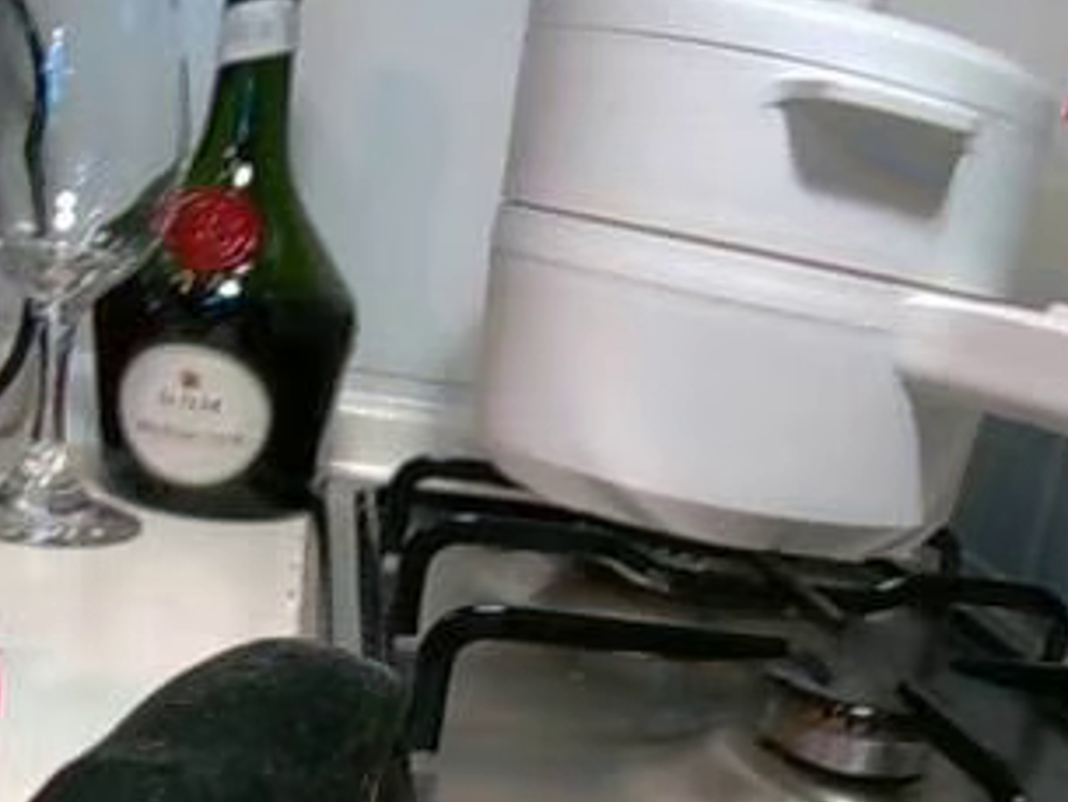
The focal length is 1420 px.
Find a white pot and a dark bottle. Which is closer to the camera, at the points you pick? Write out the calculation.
White pot: pixel (800, 124), depth ≈ 43.2 cm
Dark bottle: pixel (222, 344), depth ≈ 53.8 cm
Compare the depths: 43.2 < 53.8
Answer: white pot
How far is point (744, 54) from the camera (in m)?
0.431
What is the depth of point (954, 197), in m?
0.453
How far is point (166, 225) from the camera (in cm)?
52.0
